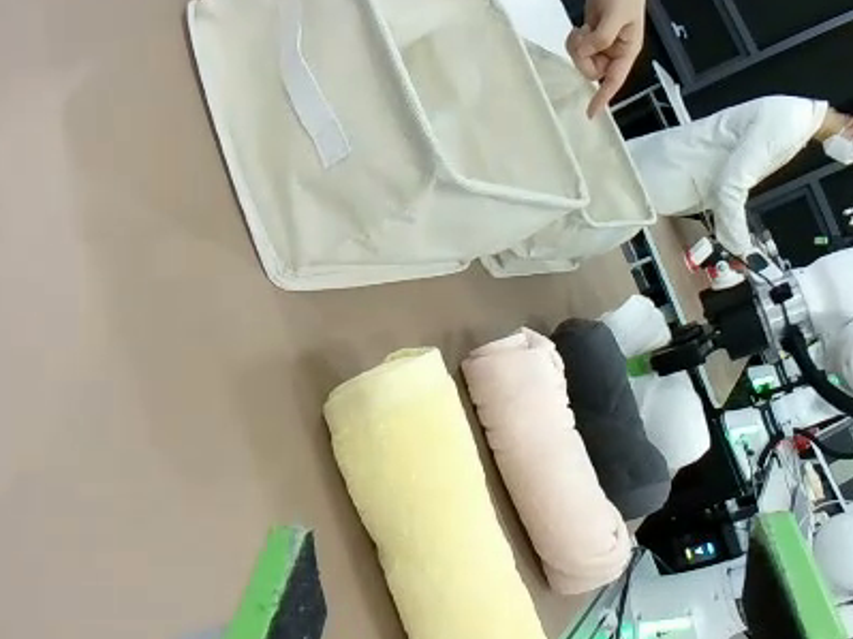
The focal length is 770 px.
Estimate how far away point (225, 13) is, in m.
0.457
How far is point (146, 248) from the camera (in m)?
0.370
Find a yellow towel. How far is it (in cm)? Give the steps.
Location: (439, 524)
Opposite edges: (379, 557), (498, 513)
Size in the image = sqrt((498 - 379)^2 + (557 - 513)^2) = 127 px
Actual size ≈ 7.5 cm
Depth = focal length * actual size / size in the image = 770 * 7.5 / 127 = 45.5 cm
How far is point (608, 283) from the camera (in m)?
1.125
